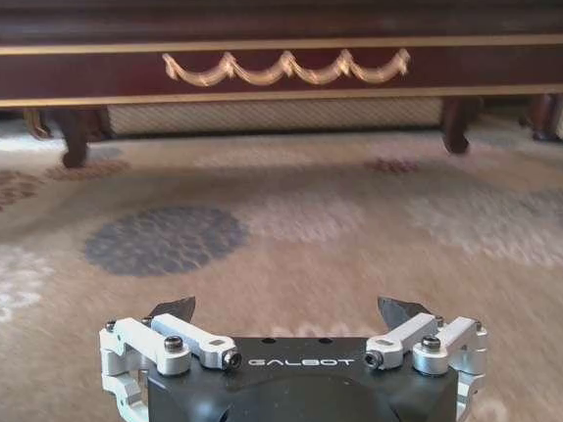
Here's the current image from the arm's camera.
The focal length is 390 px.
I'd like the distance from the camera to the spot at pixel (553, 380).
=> roughly 19.2 in
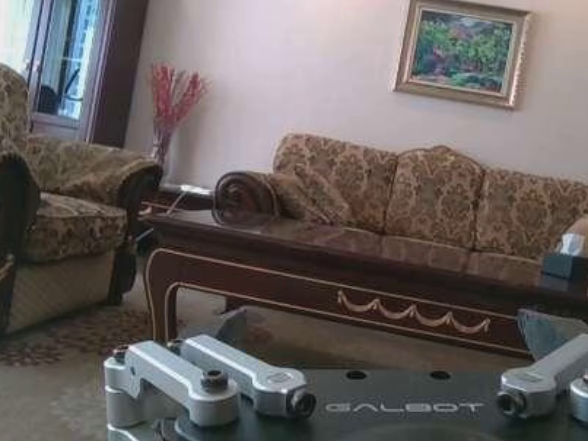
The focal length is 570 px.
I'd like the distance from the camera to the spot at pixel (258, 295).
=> roughly 69.4 in
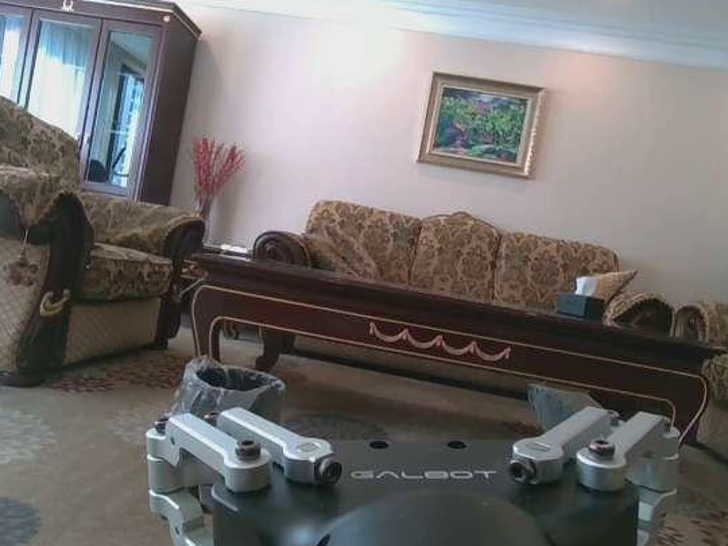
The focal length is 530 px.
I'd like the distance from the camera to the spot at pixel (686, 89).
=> roughly 137.8 in
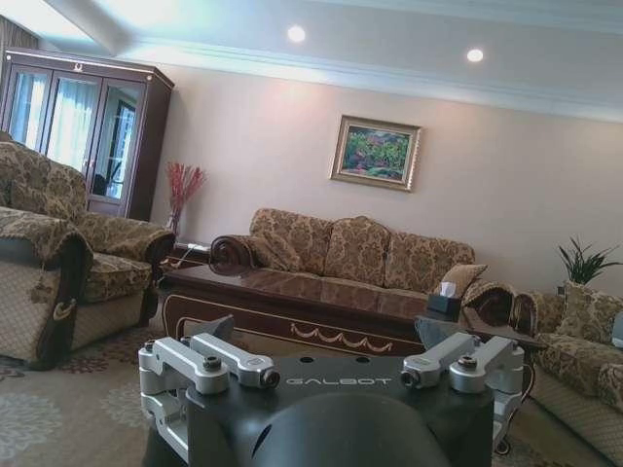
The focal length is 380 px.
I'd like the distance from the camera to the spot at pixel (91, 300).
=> roughly 72.3 in
